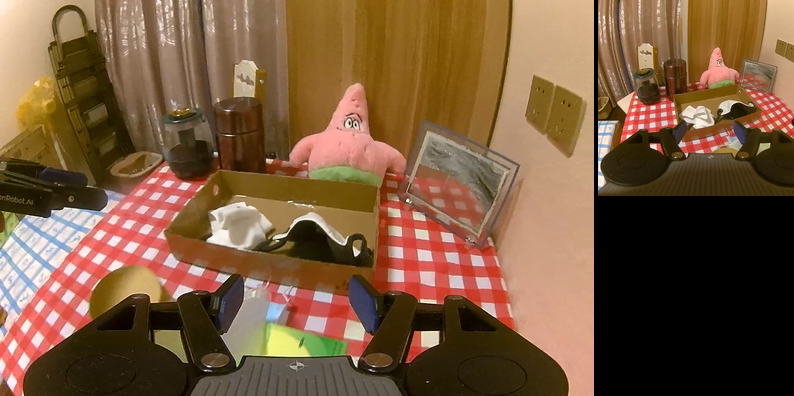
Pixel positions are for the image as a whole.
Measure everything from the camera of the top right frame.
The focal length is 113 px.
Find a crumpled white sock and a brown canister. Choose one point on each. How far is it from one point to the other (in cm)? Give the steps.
Crumpled white sock: pixel (698, 116), depth ≈ 41.0 cm
Brown canister: pixel (675, 79), depth ≈ 48.3 cm
Difference across the image ≈ 19.0 cm
Depth difference = 48.3 − 41.0 = 7.3 cm
Total distance = √(difference across the image² + depth difference²) = √(19.0² + 7.3²) = 20.4 cm
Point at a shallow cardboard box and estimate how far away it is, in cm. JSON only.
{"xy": [707, 94], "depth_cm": 54.8}
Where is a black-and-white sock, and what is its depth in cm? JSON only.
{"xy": [736, 109], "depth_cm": 43.1}
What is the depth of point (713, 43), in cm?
58.4
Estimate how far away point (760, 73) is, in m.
0.607
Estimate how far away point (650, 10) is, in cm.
90.3
